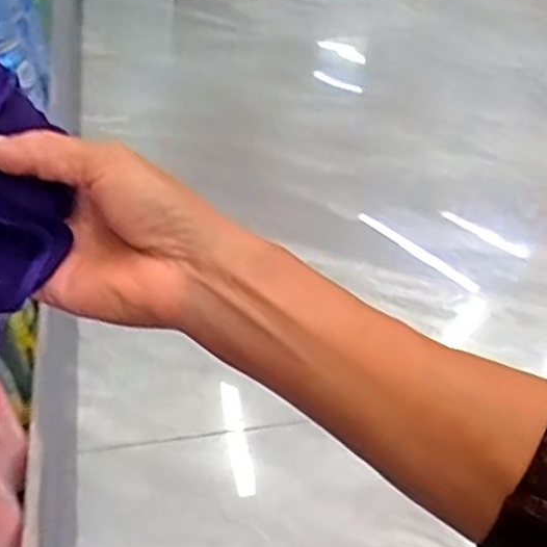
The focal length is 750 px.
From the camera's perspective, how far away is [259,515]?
695 millimetres

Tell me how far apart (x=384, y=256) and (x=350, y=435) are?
657 mm

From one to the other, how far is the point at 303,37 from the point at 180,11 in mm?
236

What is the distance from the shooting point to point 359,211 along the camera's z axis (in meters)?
1.031

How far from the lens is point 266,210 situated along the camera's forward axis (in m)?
1.032

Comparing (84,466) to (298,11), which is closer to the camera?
(84,466)

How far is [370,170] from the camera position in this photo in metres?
1.093

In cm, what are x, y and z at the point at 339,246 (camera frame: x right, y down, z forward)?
(8.6, -3.3, 98.8)

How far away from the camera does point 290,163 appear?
108.7 centimetres

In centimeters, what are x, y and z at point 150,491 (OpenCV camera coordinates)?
(-12.3, 21.7, 72.7)

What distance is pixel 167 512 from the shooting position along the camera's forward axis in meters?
0.709

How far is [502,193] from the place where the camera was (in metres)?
1.067

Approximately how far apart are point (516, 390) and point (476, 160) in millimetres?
853

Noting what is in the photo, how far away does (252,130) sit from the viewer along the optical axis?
112.5 cm

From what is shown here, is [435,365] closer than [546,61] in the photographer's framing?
Yes

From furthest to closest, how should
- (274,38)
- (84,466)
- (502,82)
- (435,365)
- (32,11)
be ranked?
(274,38), (502,82), (32,11), (84,466), (435,365)

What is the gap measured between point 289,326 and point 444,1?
1297mm

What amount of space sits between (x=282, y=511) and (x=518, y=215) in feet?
1.805

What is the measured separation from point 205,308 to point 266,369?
0.038m

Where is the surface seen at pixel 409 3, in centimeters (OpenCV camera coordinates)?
(25.6, -50.4, 147.9)

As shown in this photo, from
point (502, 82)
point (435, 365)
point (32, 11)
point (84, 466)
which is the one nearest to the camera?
point (435, 365)

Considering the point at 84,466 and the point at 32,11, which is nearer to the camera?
the point at 84,466

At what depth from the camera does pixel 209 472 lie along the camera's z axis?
735mm
